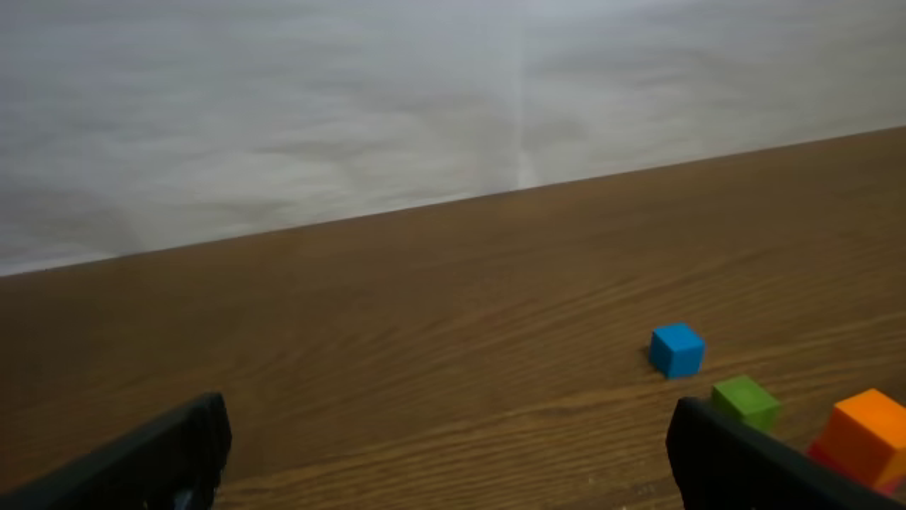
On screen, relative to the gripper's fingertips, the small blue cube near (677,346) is higher.
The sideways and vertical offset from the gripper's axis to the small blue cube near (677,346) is 155 millimetres right and 130 millimetres down.
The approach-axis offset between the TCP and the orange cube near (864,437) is 101 millimetres.
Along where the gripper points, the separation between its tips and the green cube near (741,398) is 154 millimetres.
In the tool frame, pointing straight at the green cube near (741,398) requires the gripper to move down.
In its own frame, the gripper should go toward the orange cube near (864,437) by 198 millimetres right and 103 millimetres down.
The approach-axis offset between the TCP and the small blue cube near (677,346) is 204 millimetres.
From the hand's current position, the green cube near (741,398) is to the right.
